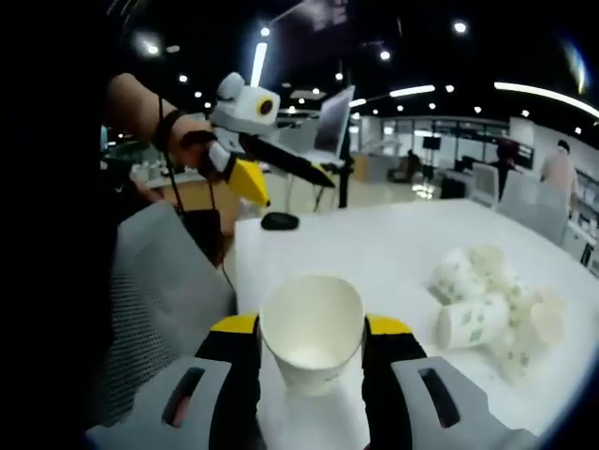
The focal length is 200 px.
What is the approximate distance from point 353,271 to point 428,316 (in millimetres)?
150

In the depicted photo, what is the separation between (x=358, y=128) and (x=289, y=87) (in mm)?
2365

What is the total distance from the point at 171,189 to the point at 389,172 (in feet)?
16.035

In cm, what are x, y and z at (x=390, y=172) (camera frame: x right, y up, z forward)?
(216.6, 149.1, 481.9)

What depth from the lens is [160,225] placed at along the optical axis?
178mm

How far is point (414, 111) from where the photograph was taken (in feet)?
14.466

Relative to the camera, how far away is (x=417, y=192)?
4226mm

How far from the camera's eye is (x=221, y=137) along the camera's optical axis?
0.171 m

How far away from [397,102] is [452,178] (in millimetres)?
2944

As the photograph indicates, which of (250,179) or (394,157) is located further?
(394,157)

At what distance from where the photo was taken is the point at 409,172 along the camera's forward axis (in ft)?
15.281

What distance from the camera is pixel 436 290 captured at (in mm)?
270

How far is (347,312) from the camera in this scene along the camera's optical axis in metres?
0.107

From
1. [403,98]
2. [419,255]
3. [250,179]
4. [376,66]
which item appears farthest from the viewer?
[403,98]

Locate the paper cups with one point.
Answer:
[487, 305]

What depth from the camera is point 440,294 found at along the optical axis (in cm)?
25.9

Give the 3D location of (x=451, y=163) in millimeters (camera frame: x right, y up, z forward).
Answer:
(3586, 1628, 3873)

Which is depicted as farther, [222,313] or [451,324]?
[222,313]
